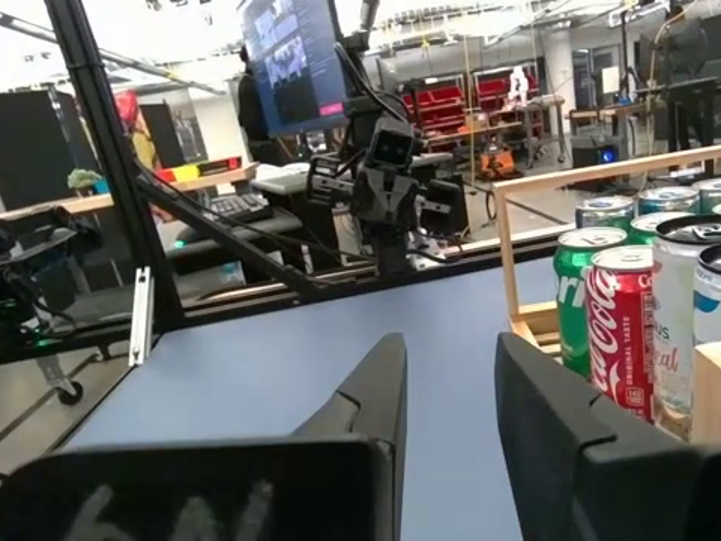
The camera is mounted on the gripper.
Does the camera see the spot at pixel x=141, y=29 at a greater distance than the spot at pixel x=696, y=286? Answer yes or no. Yes
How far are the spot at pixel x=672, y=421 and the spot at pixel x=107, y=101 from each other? Around 76 centimeters
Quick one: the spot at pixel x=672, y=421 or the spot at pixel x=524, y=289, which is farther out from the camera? The spot at pixel x=524, y=289
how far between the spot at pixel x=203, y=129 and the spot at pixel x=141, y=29 Around 95 centimeters
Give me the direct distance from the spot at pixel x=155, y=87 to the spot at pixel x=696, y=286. Around 455 centimeters
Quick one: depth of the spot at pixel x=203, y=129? Around 418 centimeters
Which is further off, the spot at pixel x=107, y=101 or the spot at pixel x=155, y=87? The spot at pixel x=155, y=87
